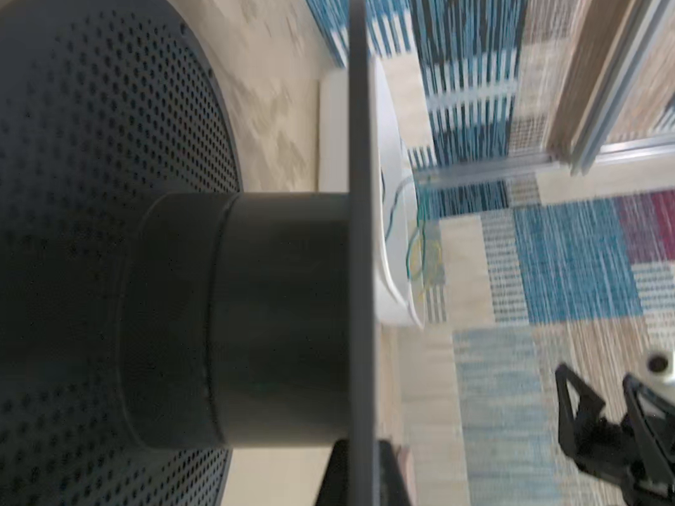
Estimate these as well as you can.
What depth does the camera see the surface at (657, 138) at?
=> 29.8 inches
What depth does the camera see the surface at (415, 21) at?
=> 20.5 inches
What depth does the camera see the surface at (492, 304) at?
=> 32.1 inches
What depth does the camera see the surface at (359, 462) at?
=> 2.5 inches
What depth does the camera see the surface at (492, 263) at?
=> 32.8 inches
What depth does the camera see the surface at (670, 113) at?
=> 27.4 inches
